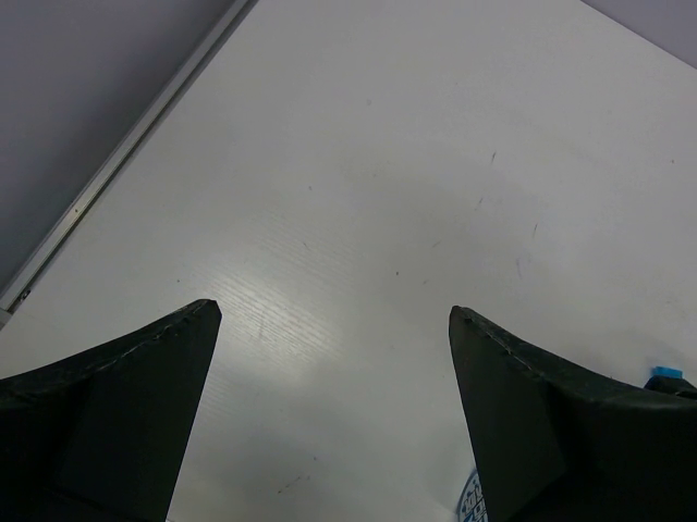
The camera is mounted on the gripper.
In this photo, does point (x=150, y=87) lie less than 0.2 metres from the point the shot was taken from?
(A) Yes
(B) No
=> (B)
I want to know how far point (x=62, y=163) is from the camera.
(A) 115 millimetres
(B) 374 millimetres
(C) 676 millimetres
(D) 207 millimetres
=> (B)
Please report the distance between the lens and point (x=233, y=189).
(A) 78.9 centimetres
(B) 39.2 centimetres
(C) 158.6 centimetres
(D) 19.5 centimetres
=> (B)
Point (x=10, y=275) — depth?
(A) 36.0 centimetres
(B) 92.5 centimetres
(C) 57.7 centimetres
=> (A)
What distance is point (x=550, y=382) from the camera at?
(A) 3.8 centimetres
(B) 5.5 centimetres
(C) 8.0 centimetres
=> (C)
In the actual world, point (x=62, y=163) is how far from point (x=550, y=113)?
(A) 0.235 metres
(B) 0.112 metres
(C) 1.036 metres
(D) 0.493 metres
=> (D)
